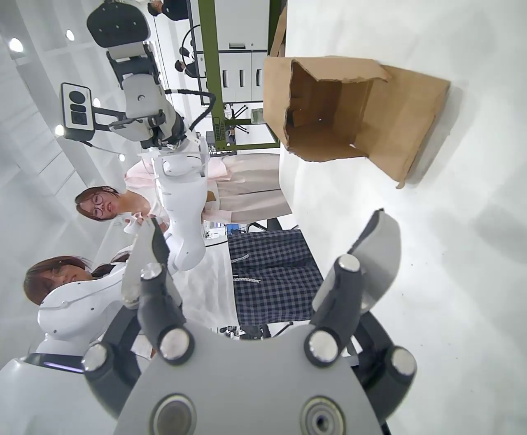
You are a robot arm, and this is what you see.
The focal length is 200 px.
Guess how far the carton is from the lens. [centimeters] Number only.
18.5

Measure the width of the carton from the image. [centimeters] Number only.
9.0

